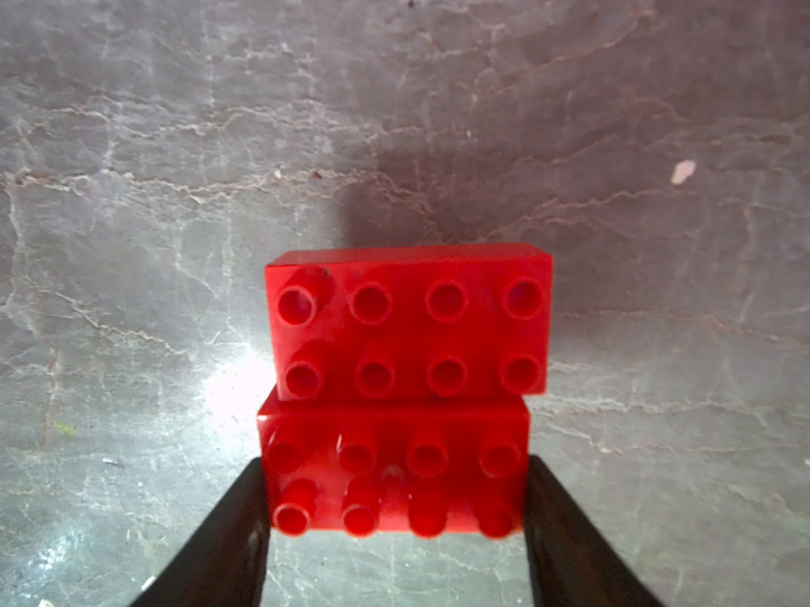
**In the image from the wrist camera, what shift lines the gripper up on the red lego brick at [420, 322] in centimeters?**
About 0.4 cm right and 4.2 cm up.

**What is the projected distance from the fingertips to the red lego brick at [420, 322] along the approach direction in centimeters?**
Roughly 0.7 cm ahead of the tips.

